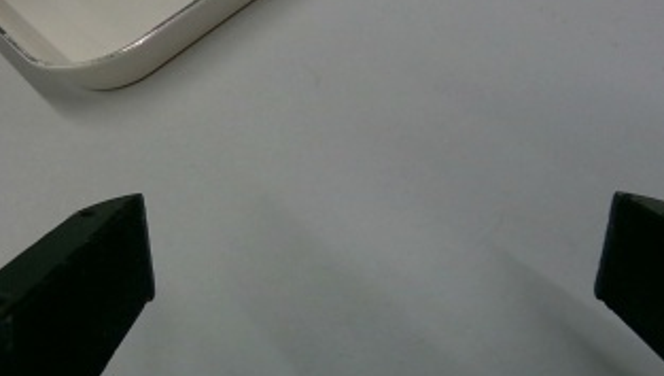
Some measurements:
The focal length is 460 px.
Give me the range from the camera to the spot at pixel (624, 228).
approximately 83 mm
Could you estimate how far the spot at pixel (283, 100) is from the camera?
approximately 157 mm
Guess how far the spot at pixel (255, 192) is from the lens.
approximately 138 mm
